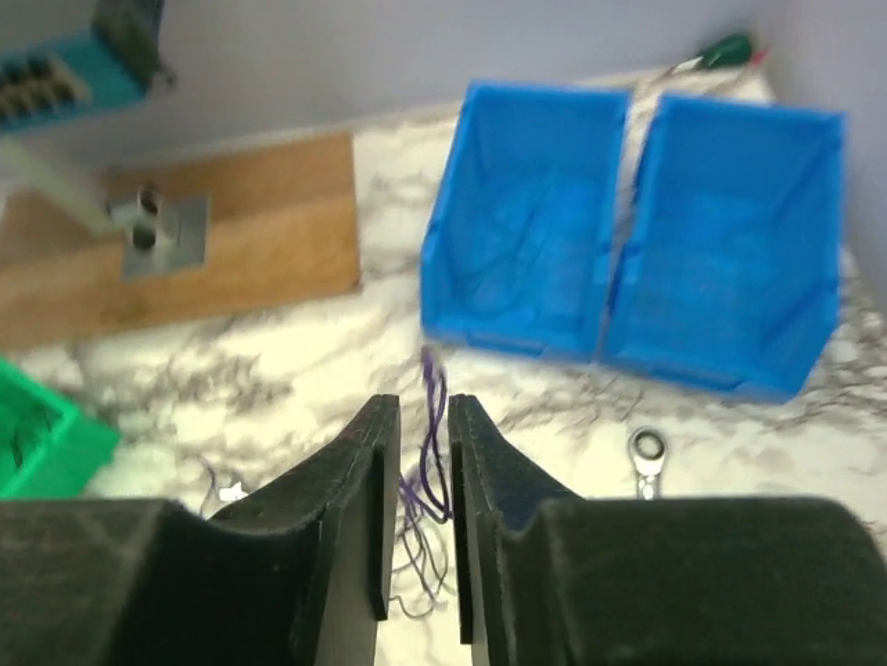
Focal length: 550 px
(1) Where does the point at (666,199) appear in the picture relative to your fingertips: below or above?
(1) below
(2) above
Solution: 2
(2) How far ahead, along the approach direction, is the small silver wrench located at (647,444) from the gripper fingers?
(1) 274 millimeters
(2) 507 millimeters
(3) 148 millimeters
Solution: 3
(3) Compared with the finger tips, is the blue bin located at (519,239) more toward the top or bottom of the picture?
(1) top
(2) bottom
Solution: 1
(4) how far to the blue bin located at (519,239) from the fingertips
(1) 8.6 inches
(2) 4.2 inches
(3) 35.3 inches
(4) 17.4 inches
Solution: 4
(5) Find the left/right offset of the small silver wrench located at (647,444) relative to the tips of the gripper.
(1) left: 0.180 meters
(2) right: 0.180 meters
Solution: 2
